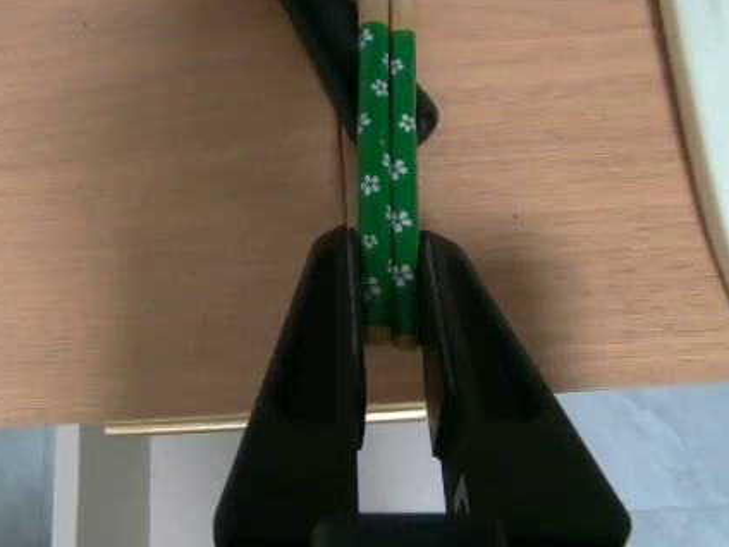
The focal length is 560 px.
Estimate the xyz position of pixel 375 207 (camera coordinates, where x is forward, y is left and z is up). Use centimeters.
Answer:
(14.7, -0.3, 1.7)

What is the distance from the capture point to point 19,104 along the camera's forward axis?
0.172 meters

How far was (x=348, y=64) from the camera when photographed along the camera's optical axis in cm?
16.7

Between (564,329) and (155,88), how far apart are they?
142 millimetres

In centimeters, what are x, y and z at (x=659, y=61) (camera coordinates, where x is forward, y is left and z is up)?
(17.1, -8.9, 6.4)

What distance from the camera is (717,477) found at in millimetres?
840

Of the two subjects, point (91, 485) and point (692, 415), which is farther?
point (692, 415)

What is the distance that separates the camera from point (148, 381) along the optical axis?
0.153 metres

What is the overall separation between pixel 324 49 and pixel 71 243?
95 mm

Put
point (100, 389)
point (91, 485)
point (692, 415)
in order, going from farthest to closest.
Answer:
1. point (692, 415)
2. point (91, 485)
3. point (100, 389)

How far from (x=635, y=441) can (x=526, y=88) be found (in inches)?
32.49

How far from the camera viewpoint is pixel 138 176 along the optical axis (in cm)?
16.7

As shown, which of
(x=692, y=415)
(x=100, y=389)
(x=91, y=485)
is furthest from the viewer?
(x=692, y=415)

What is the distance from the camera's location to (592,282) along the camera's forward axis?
0.158m

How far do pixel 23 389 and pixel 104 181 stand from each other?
0.208ft

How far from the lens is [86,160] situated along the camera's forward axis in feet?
0.553

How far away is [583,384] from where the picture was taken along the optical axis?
15.1cm

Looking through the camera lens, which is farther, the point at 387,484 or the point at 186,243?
the point at 387,484

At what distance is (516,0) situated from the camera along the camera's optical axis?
0.594 ft

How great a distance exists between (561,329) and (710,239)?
49mm

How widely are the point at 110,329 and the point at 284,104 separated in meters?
0.084

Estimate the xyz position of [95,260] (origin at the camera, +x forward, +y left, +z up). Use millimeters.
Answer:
(161, 79, 4)

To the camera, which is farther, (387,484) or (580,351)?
(387,484)
